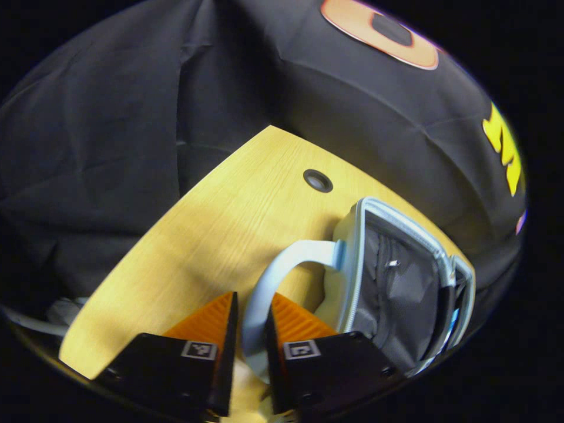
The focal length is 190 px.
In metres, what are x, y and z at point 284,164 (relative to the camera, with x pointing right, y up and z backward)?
(0.006, 0.086, -0.296)

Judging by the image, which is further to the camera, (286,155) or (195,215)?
(286,155)

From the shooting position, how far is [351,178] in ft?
1.17

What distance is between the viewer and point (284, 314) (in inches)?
4.14

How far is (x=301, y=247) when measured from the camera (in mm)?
153

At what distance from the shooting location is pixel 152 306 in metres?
0.11

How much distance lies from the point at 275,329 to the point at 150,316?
0.344 feet

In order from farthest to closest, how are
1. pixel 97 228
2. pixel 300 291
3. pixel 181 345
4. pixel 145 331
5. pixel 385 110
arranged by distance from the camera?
pixel 97 228
pixel 385 110
pixel 300 291
pixel 145 331
pixel 181 345

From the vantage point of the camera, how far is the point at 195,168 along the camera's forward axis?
0.52 metres

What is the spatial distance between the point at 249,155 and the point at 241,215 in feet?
0.42

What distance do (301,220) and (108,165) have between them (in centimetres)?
46.6

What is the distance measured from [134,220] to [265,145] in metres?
0.49

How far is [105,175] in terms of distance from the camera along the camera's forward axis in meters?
0.31

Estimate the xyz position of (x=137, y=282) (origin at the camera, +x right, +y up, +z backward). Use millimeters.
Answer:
(-119, -69, -113)

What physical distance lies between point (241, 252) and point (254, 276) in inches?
1.14

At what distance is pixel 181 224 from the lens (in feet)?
0.54

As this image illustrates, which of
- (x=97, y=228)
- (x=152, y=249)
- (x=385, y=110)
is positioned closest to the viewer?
(x=152, y=249)

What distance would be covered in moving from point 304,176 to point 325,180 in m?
0.04

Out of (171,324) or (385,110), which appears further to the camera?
(385,110)

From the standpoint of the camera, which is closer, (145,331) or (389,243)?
(145,331)

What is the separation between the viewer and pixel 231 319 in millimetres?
95

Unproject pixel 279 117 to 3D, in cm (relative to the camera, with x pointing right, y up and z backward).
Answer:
(0.3, 23.9, -37.3)

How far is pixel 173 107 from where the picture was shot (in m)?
0.31
